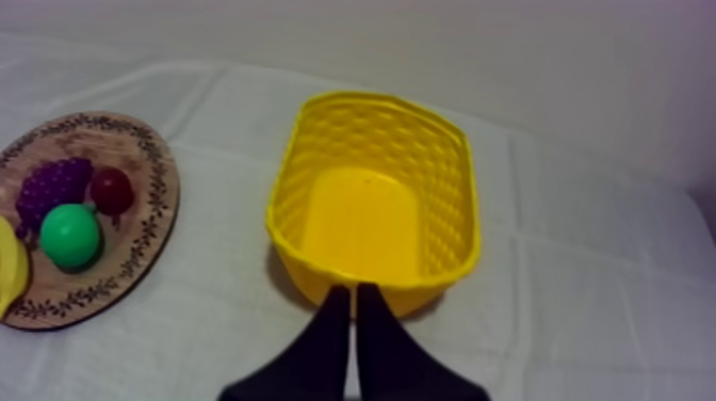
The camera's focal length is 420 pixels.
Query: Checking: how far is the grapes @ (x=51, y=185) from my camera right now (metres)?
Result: About 0.343 metres.
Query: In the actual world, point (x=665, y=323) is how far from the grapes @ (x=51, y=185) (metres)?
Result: roughly 0.782 metres
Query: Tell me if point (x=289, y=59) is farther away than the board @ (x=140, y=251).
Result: yes
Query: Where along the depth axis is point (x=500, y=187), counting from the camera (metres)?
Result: It's roughly 0.543 metres from the lens.
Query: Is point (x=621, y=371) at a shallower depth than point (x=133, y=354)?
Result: no
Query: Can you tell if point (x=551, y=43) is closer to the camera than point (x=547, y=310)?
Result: no
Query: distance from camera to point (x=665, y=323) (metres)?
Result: About 0.455 metres from the camera.
